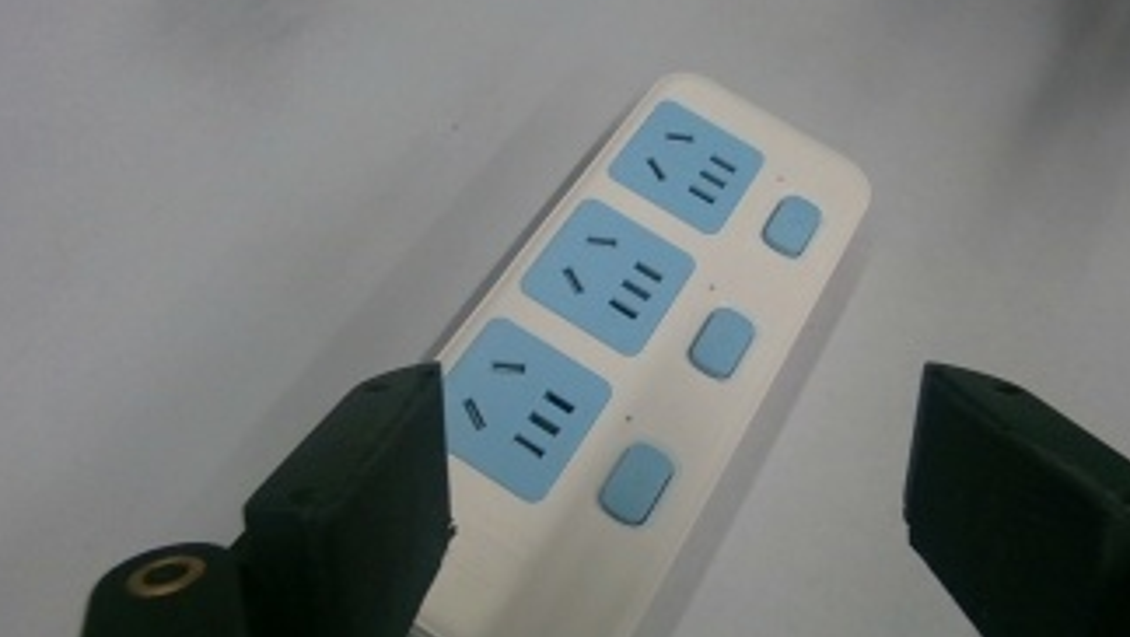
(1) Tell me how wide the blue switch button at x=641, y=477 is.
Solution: Around 1.3 cm
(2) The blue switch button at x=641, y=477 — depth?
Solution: Around 17.3 cm
